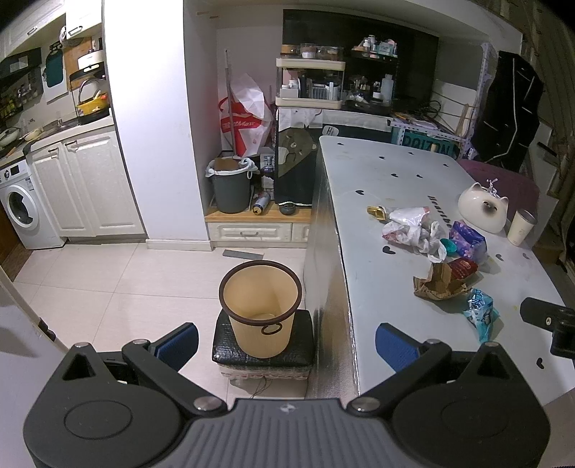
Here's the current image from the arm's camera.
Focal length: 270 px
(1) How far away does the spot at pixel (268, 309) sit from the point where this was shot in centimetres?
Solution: Somewhere near 96.7 cm.
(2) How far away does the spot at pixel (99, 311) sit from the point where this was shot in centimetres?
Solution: Somewhere near 122.4 cm.
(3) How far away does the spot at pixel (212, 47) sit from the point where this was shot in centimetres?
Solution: Somewhere near 109.5 cm.
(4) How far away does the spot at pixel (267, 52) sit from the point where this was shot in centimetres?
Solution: Somewhere near 118.3 cm.
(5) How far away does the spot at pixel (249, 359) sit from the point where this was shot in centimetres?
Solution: Somewhere near 87.5 cm.
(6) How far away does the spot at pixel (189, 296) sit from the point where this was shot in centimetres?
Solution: Somewhere near 133.8 cm.
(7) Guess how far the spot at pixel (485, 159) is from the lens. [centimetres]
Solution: It's about 107.2 cm away.
